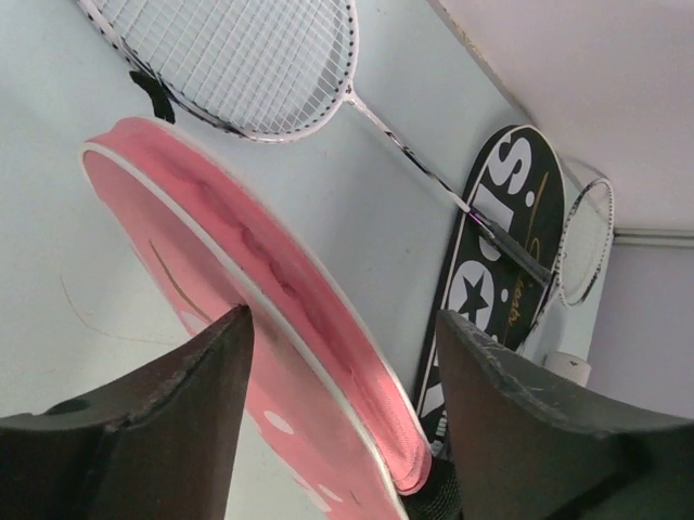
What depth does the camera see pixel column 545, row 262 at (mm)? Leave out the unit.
684
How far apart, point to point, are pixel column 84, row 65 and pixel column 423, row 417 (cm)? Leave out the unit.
44.6
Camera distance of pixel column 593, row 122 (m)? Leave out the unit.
0.640
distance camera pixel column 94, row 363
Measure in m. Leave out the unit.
0.297
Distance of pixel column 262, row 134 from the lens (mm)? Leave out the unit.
355
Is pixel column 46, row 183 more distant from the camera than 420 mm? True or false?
False.
